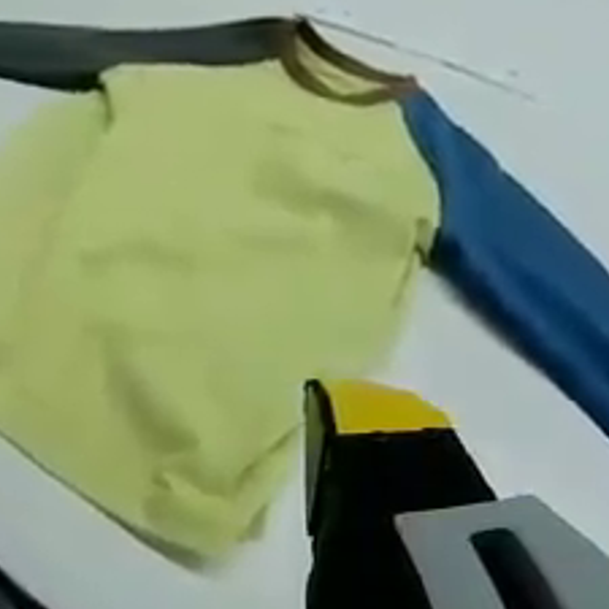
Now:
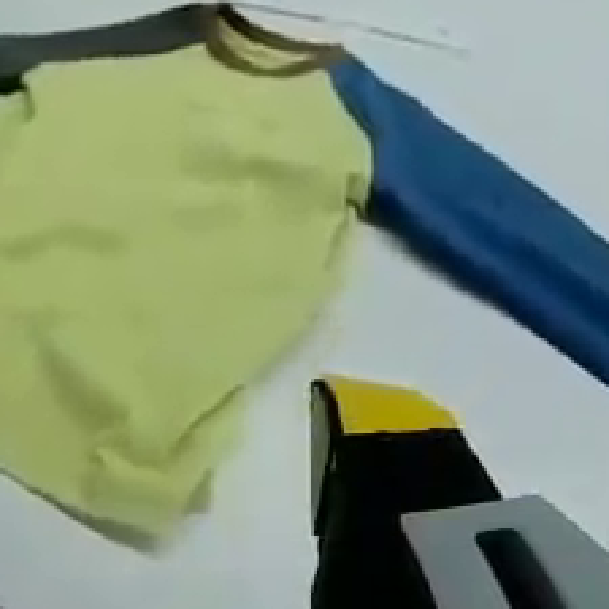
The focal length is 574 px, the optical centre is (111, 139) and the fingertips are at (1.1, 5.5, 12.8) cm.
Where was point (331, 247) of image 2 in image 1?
[396, 293]
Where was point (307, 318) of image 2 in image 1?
[369, 362]
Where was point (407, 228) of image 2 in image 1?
[467, 281]
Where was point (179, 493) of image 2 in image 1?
[240, 521]
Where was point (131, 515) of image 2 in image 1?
[191, 538]
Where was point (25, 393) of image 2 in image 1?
[95, 410]
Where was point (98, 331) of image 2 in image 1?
[171, 353]
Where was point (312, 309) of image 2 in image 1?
[375, 355]
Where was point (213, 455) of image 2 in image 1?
[273, 486]
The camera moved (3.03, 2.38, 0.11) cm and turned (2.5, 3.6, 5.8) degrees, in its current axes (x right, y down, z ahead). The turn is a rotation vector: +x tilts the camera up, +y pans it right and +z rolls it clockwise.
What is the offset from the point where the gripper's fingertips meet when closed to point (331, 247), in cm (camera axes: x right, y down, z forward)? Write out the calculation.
Same point in image 1: (396, 293)
Lens distortion: too large to triangulate
Depth ≈ 28.8 cm
Right of the camera ≈ 11.8 cm
Down from the camera ≈ 5.8 cm
Offset = (right, down, depth) - fingertips = (11.8, 5.8, 28.8) - (1.1, 5.5, 12.8) = (10.7, 0.3, 16.0) cm
Is that point where the fingertips would close? no
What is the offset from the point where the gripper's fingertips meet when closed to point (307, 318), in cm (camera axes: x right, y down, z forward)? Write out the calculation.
Same point in image 1: (369, 362)
Lens distortion: too large to triangulate
Depth ≈ 25.2 cm
Right of the camera ≈ 9.3 cm
Down from the camera ≈ 8.5 cm
Offset = (right, down, depth) - fingertips = (9.3, 8.5, 25.2) - (1.1, 5.5, 12.8) = (8.2, 3.0, 12.4) cm
Is that point where the fingertips would close? no
